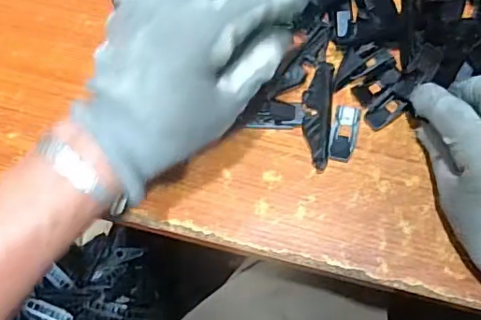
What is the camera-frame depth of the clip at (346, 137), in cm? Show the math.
Edge pixels: (349, 106), (337, 161)
Real size across the line of sight ≈ 4.1 cm
Size in pixels = sqrt((349 - 337)^2 + (161 - 106)^2) = 56 px
Focal length ≈ 520 px
Depth = focal length * real size / size in pixels = 520 * 4.1 / 56 = 38.1 cm
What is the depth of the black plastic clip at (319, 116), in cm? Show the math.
Edge pixels: (322, 61), (316, 170)
Real size across the line of sight ≈ 7.8 cm
Size in pixels = sqrt((322 - 316)^2 + (170 - 61)^2) = 109 px
Depth = focal length * real size / size in pixels = 520 * 7.8 / 109 = 37.2 cm
